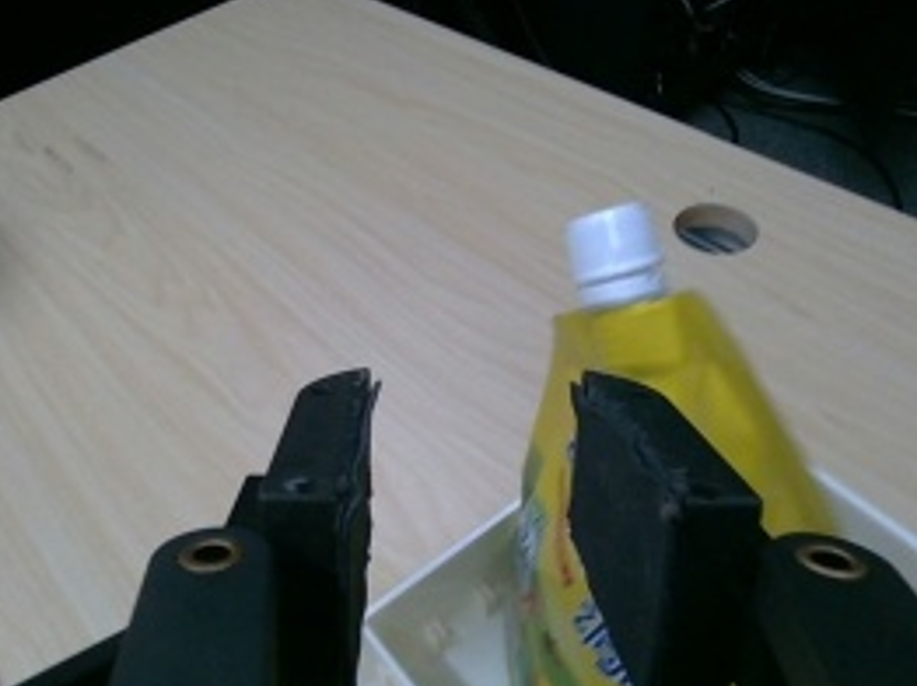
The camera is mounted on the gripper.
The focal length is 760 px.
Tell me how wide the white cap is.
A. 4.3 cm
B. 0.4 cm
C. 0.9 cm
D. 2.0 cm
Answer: D
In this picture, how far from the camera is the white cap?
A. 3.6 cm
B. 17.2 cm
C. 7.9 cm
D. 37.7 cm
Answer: B
